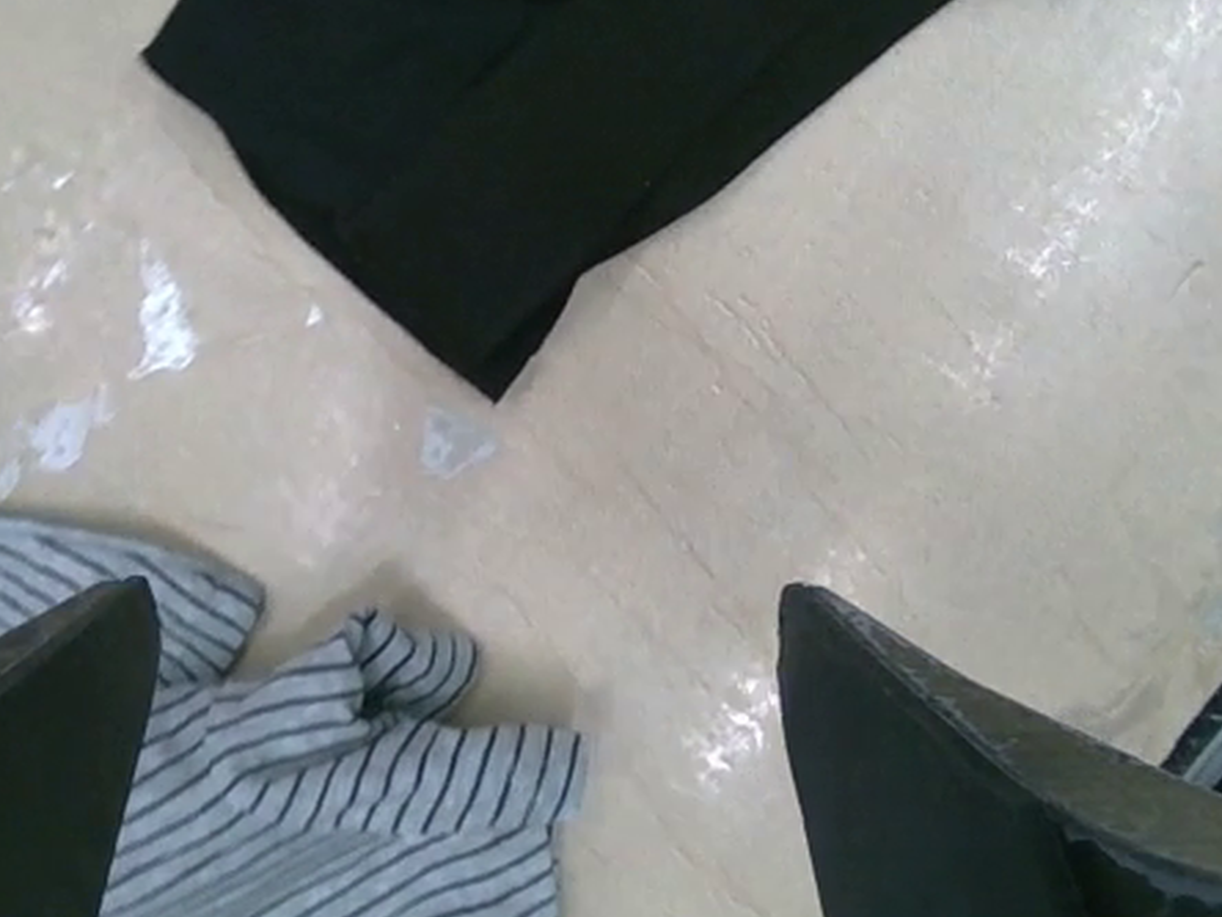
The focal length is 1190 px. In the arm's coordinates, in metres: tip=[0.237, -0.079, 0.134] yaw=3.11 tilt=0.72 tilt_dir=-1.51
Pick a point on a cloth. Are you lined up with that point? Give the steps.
Cloth: at (331, 915)
Going straight down, the gripper lands at: (530, 456)
Error right in the picture ≈ -0.045 m
Error up in the picture ≈ -0.107 m
Picture right, in the arm's axes = (cos(yaw), sin(yaw)) = (cos(3.11), sin(3.11)) = (-1.000, 0.032)
Picture up, in the arm's axes = (-sin(yaw), cos(yaw)) = (-0.032, -1.000)
Move = error right · picture right + error up · picture up = -0.045 · (-1.000, 0.032) + (-0.107) · (-0.032, -1.000) = (0.048, 0.106) m
Target = tip + move = (0.237, -0.079) + (0.048, 0.106) = (0.285, 0.027) m
Length of the move = √(0.048² + 0.106²) = 0.116 m
Lined up (within 0.02 m)? 0.116 ≥ 0.02, so no
